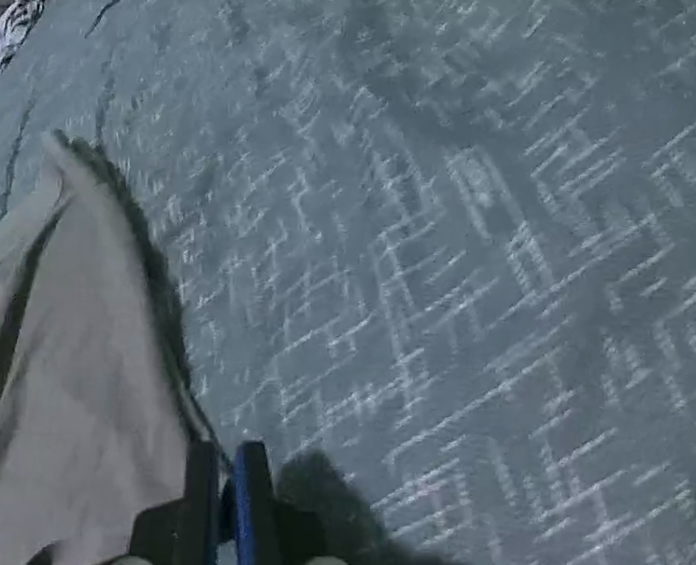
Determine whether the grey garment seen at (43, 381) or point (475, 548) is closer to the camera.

point (475, 548)

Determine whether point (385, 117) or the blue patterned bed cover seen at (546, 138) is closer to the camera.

blue patterned bed cover seen at (546, 138)

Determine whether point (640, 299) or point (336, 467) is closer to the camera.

point (640, 299)

